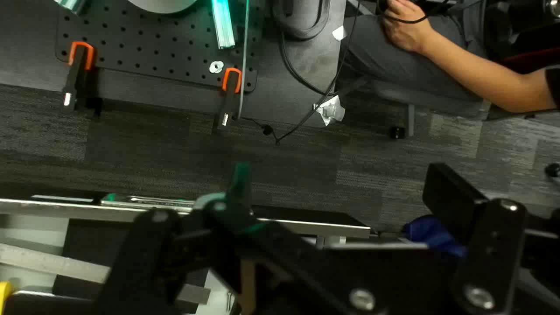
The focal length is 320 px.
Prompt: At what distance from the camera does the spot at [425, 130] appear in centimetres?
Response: 150.6

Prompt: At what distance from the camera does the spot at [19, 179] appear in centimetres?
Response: 112.8

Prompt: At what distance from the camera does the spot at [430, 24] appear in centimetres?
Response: 75.3

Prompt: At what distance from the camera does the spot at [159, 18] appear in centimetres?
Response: 48.7

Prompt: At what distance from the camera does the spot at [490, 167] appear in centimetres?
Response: 161.0

